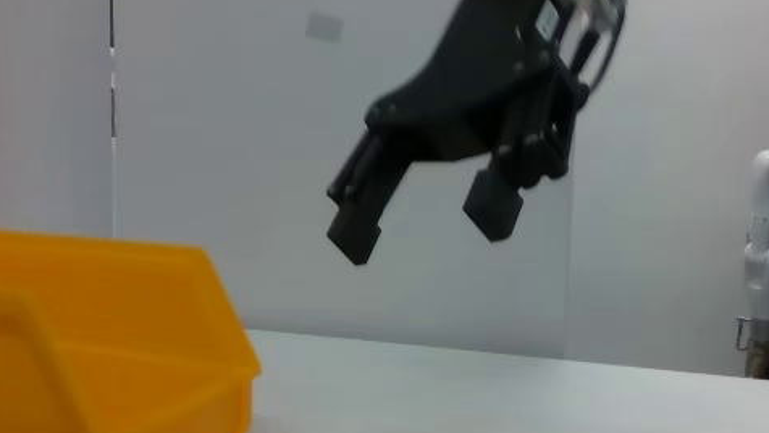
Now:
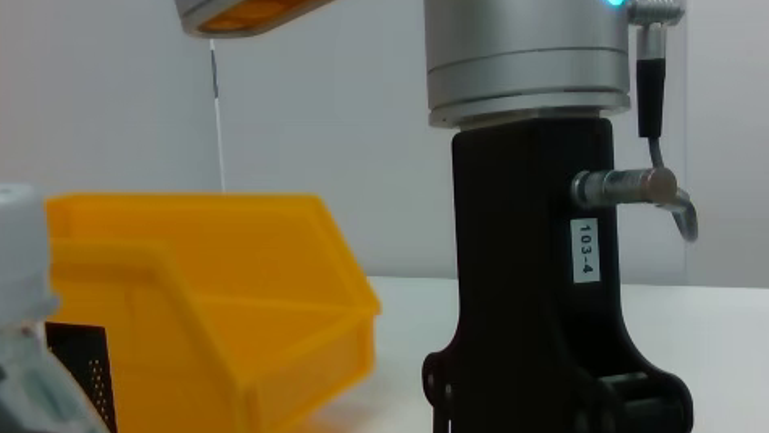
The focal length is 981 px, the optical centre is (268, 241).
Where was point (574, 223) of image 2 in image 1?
moved
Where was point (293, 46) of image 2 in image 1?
[195, 91]
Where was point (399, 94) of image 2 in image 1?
[298, 149]
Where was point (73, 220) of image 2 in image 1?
out of view
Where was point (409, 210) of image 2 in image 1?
[301, 266]
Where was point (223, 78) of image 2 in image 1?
[122, 117]
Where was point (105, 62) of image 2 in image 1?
out of view
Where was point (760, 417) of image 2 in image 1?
out of view
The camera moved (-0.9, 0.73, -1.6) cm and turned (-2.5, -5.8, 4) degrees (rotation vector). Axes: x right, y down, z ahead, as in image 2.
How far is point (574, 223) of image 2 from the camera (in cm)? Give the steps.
Same point in image 1: it moved, so can't triangulate
Depth ≈ 24.4 cm
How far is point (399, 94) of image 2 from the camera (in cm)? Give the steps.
Same point in image 1: (298, 149)
Lens distortion: small
With the camera's turn undone = (298, 149) rotated by (2.5, 5.8, -4) degrees = (390, 99)
Disparity in x = 390 − 399 = -9 px, too small to triangulate
Depth ≈ 84.4 cm
